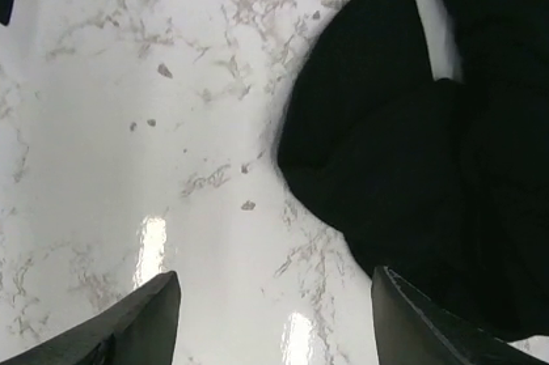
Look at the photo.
Must the end effector translate rightward to align with the black cloth located at (523, 194)?

yep

How much reach is still needed along the approach axis to get level with the black cloth located at (523, 194)?

18.8 centimeters

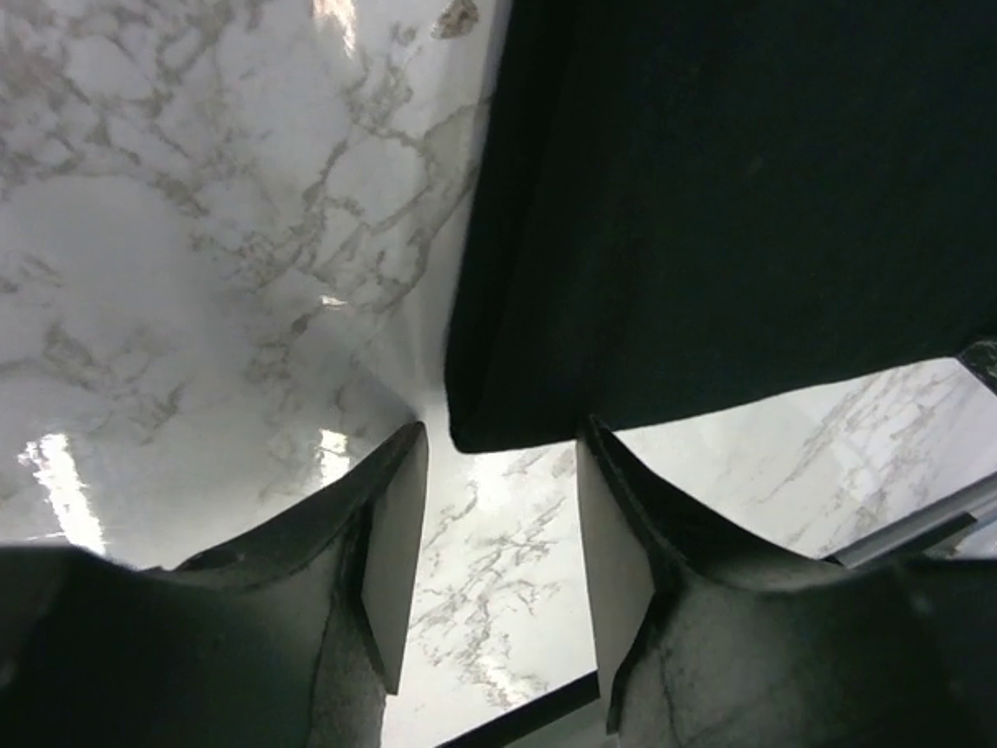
Must the end effector translate rightward to align with the black cloth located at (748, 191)?

yep

How much reach is still needed along the approach axis to get level with the black cloth?

3.9 centimeters

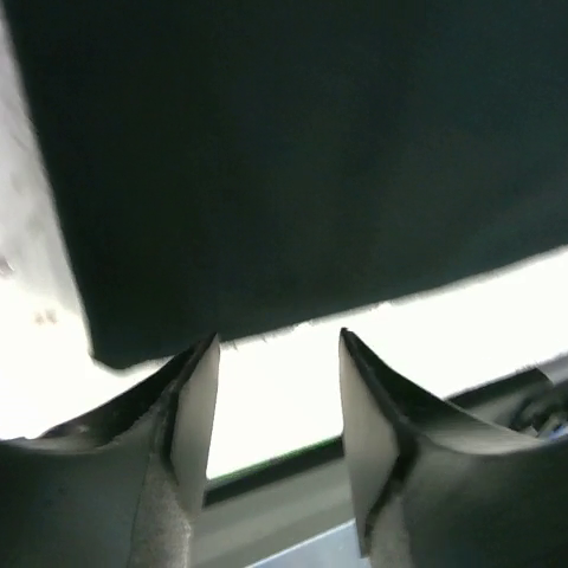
How much reach is still needed along the approach axis to get level with the black cloth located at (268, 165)?

3.7 centimeters

